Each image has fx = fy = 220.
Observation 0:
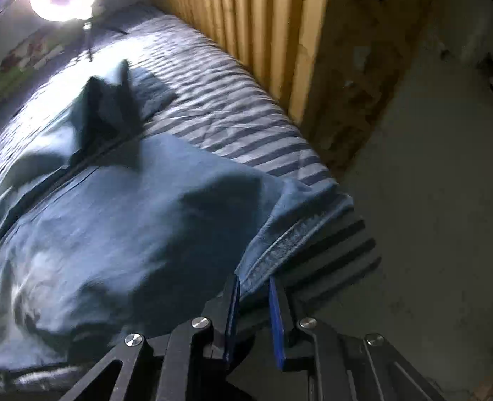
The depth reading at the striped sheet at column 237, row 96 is 28.3 cm.
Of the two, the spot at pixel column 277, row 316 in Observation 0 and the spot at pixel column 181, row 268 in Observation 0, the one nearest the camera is the spot at pixel column 277, row 316 in Observation 0.
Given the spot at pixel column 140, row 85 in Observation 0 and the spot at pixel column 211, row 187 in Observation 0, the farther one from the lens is the spot at pixel column 140, row 85 in Observation 0.
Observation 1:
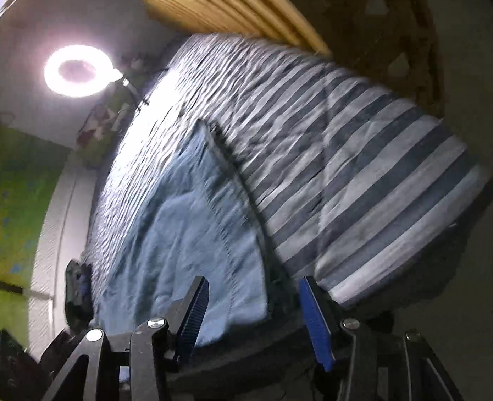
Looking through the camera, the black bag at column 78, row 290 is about 59.1 cm away.
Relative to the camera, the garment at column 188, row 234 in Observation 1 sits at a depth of 21.1 cm.
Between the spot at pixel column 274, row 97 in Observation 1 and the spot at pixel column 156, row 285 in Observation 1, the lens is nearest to the spot at pixel column 274, row 97 in Observation 1.
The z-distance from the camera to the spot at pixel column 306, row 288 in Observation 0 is 16.1 cm.
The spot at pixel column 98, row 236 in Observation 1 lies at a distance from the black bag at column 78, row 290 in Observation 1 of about 24.6 cm.
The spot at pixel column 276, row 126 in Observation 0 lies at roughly 25.6 cm from the camera.
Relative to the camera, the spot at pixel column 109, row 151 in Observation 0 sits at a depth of 24.7 cm.
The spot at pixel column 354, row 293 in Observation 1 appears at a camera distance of 9.3 cm.
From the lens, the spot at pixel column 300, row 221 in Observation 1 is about 13.3 cm away.
